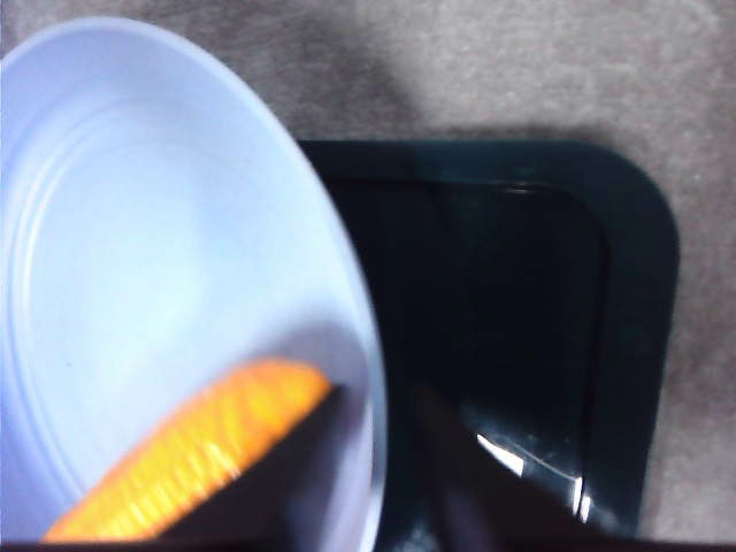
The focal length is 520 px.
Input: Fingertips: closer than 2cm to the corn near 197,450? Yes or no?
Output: No.
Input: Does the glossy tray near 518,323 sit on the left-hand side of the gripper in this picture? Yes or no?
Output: No.
